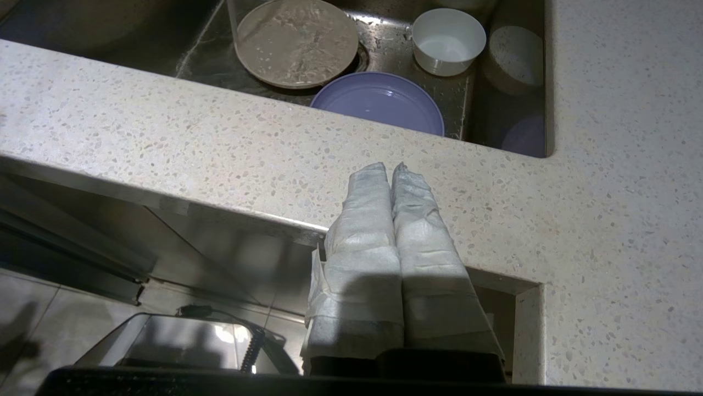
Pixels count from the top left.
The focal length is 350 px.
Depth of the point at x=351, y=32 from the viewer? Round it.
60 centimeters.
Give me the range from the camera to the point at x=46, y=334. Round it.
It's roughly 99 centimeters from the lens.
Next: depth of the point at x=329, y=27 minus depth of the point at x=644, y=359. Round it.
I'd say 39 centimeters.
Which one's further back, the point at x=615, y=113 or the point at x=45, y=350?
The point at x=45, y=350 is the farther one.
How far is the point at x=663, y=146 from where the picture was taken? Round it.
It's roughly 28 centimeters from the lens.
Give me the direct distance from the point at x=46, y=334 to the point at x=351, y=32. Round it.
Estimated: 115 centimeters.
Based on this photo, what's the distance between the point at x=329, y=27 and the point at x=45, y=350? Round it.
I get 114 centimeters.
